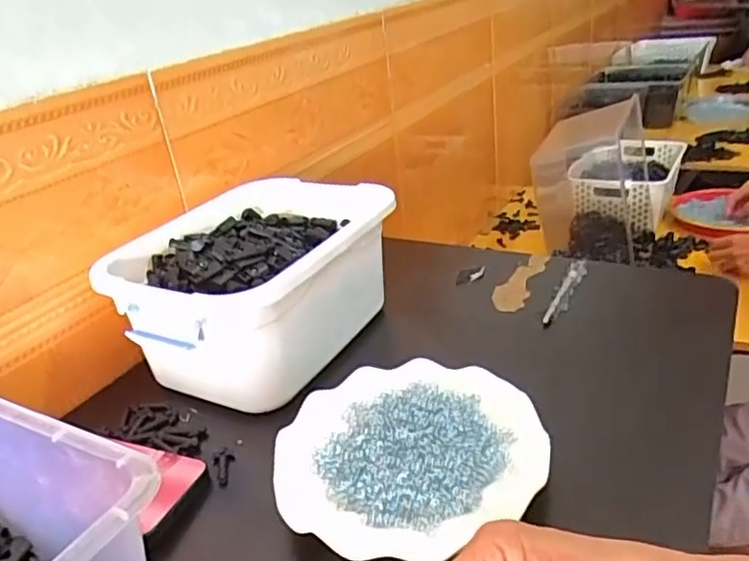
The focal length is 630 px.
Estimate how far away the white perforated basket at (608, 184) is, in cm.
133.4
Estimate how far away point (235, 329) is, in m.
0.53
